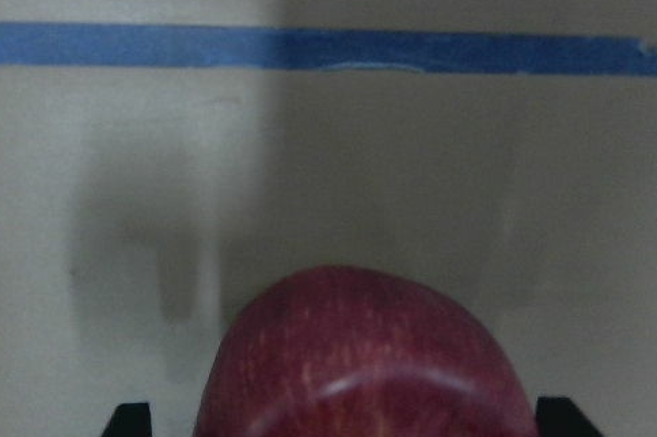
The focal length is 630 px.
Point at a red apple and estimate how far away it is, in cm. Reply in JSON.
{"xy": [360, 395], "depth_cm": 12.0}
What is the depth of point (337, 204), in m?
0.14
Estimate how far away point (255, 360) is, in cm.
13.2
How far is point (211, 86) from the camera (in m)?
0.13
